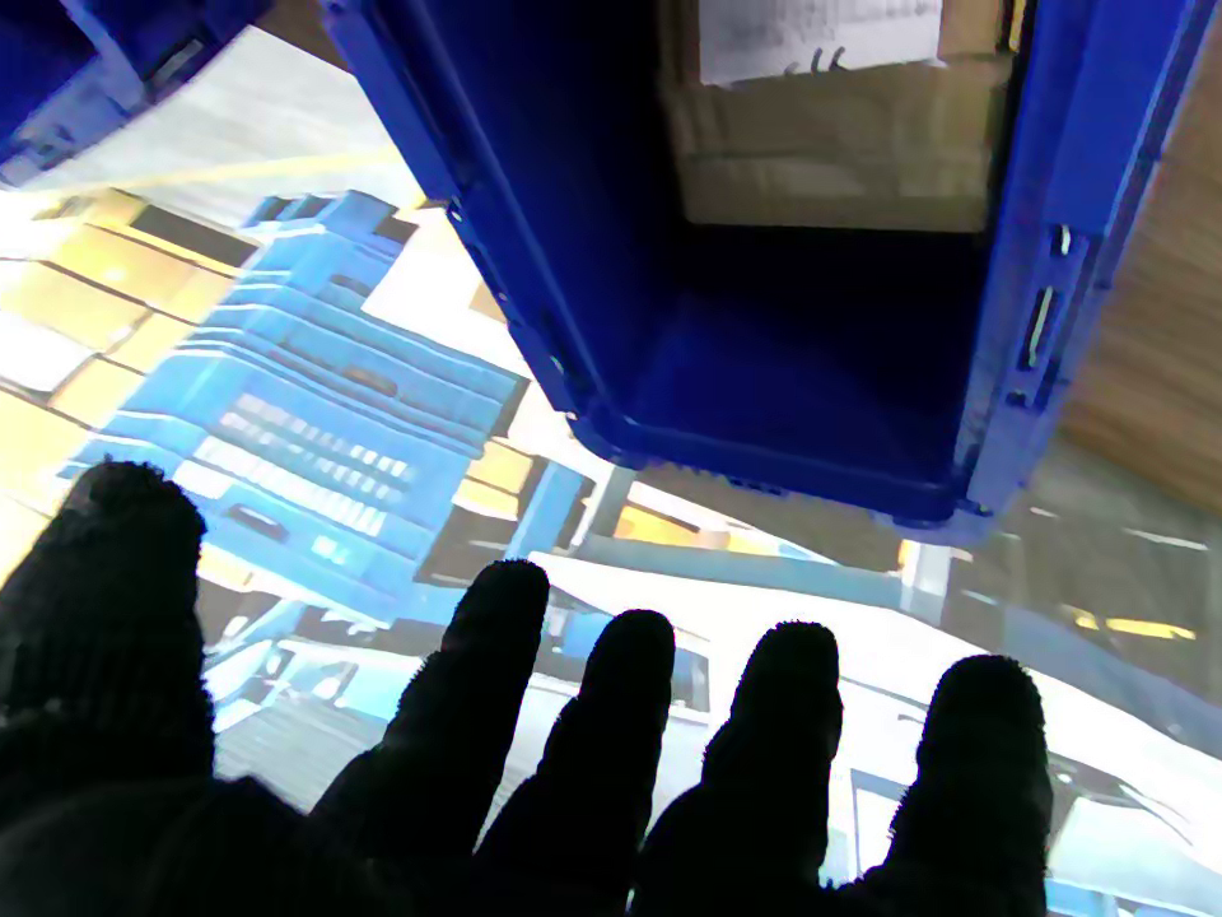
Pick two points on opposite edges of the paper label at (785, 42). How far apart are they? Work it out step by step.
Physical size ≈ 7.4 cm
Opposite edges: (702, 42), (938, 42)
Size in the image = 938 − 702 = 236 px
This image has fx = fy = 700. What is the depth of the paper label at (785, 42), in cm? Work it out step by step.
Distance = focal length × physical size ÷ size in the image = 700 × 7.4 ÷ 236 = 21.9 cm
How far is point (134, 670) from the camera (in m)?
0.065
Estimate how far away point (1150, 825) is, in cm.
35.9
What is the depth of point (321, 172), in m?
0.484
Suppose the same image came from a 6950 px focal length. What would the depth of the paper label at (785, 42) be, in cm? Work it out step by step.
Distance = focal length × physical size ÷ size in the image = 6950 × 7.4 ÷ 236 = 217.9 cm
